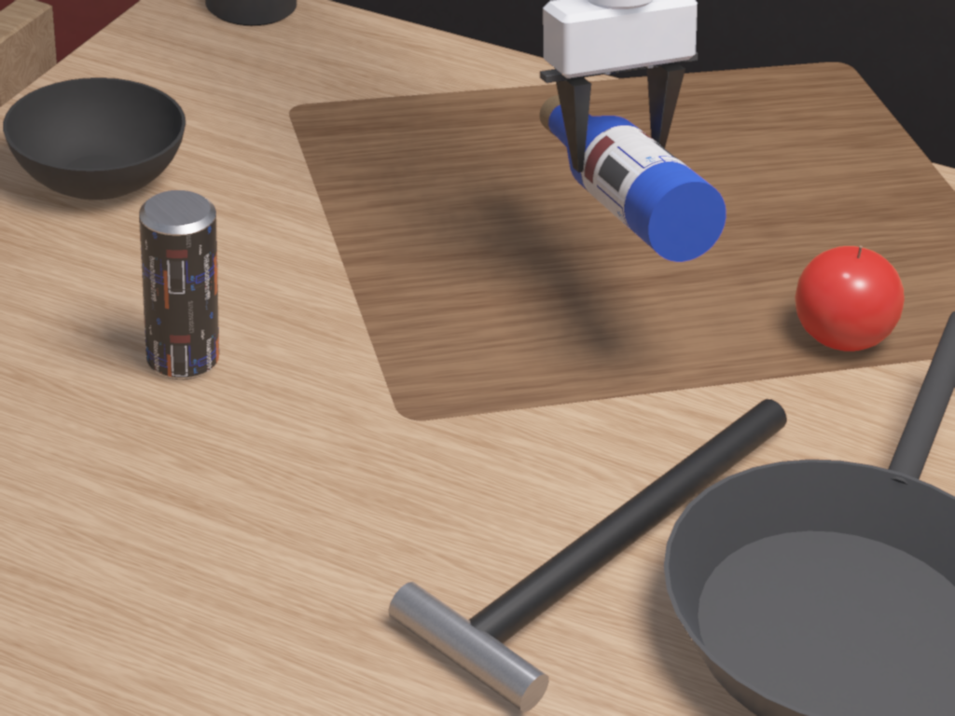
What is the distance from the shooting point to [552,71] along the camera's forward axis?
139.5cm

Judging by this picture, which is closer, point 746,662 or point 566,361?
point 746,662

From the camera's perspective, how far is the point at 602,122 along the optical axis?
1.44 metres

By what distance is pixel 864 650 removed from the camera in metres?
1.23

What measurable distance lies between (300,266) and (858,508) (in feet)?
1.59

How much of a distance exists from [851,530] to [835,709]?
0.535 ft

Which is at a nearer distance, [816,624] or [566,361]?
[816,624]

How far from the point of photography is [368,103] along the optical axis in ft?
5.69

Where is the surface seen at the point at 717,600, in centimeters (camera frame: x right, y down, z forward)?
(15.5, 15.7, 125.9)

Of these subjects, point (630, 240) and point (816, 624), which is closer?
point (816, 624)

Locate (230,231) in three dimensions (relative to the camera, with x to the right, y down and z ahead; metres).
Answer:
(-0.198, -0.101, 1.563)

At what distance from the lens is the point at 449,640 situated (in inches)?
46.95

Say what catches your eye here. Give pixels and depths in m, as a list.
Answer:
- bottle (644,185): 1.356 m
- bowl (94,135): 1.642 m

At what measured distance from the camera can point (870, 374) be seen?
146.8 centimetres

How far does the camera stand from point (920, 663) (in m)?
1.23

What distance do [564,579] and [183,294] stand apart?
1.119 ft

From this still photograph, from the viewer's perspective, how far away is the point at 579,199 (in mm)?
1634

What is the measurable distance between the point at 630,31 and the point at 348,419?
0.34m
